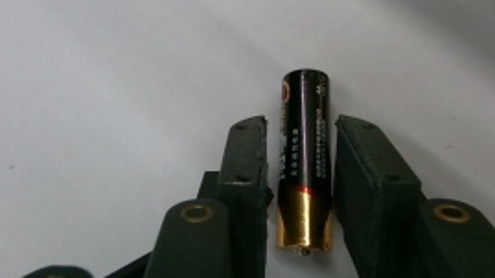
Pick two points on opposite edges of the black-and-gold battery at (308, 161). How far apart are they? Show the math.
Real size ≈ 1.2 cm
Endpoints: (284, 161), (330, 161)
Size in pixels = 330 - 284 = 46 px
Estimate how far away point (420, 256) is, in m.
0.068
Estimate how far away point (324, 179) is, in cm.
9.3
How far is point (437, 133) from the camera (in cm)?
11.8
